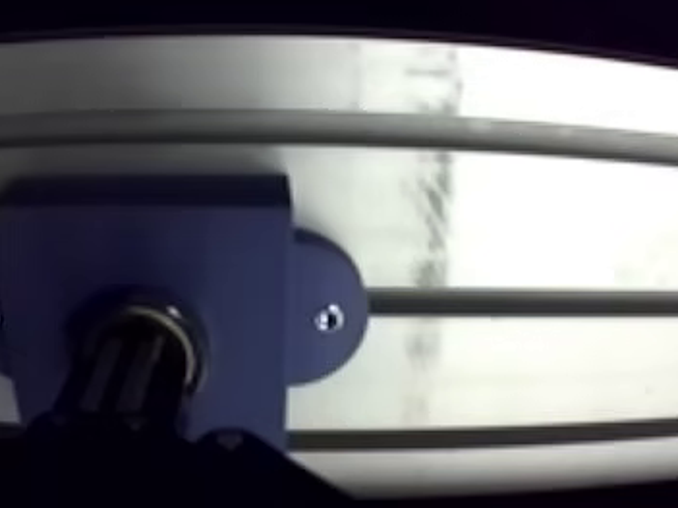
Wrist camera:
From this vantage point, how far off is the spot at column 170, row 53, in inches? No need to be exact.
7 in
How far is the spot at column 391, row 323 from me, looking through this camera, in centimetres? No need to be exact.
21 cm
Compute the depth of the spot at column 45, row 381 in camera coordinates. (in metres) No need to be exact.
0.18 m
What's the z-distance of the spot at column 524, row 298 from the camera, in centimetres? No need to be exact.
22 cm
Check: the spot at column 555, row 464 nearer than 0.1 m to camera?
No
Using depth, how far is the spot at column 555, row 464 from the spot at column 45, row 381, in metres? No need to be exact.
0.17 m
